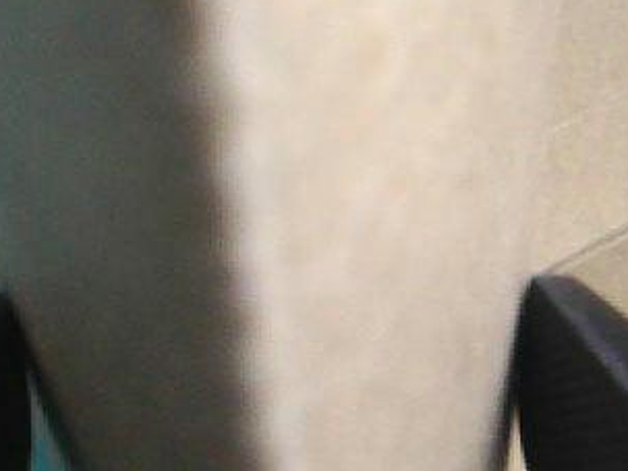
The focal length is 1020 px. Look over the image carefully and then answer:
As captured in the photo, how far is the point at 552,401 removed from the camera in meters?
0.112

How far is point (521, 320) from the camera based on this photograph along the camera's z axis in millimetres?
120

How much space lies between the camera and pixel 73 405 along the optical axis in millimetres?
111

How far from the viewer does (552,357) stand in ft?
0.362

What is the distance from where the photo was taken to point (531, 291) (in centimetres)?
11.8

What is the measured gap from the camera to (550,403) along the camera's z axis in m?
0.113

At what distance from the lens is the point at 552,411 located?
11.2 cm

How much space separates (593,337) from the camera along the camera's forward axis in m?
0.103
